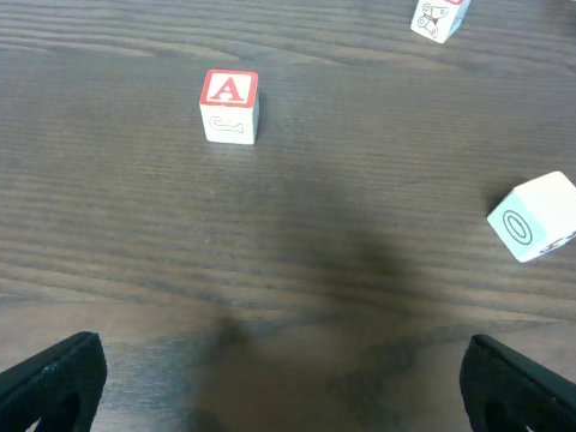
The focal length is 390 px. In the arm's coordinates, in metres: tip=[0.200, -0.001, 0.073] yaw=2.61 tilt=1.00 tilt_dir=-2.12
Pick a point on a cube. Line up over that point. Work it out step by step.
Cube: at (438, 17)
Where the gripper would land: (272, 397)
Offset right in the image ≈ 0.116 m
Offset up in the image ≈ 0.249 m
Image right, in the arm's axes = (cos(yaw), sin(yaw)) = (cos(2.61), sin(2.61)) = (-0.862, 0.507)
Image up, in the arm's axes = (-sin(yaw), cos(yaw)) = (-0.507, -0.862)
Move = offset right × image right + offset up × image up = 0.116 × (-0.862, 0.507) + 0.249 × (-0.507, -0.862) = (-0.226, -0.156) m
New position = tip + move = (0.200, -0.001) + (-0.226, -0.156) = (-0.026, -0.157) m
Distance to move = √((-0.226)² + (-0.156)²) = 0.275 m
Lined up already (within 0.02 m)? 0.275 ≥ 0.02, so no
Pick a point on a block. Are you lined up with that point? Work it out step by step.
Block: at (545, 214)
Where the gripper would land: (272, 397)
Offset right in the image ≈ 0.128 m
Offset up in the image ≈ 0.075 m
Image right, in the arm's axes = (cos(yaw), sin(yaw)) = (cos(2.61), sin(2.61)) = (-0.862, 0.507)
Image up, in the arm's axes = (-sin(yaw), cos(yaw)) = (-0.507, -0.862)
Move = offset right × image right + offset up × image up = 0.128 × (-0.862, 0.507) + 0.075 × (-0.507, -0.862) = (-0.148, 0.000) m
New position = tip + move = (0.200, -0.001) + (-0.148, 0.000) = (0.052, -0.001) m
Distance to move = √((-0.148)² + 0.000²) = 0.148 m
Lined up (within 0.02 m)? 0.148 ≥ 0.02, so no
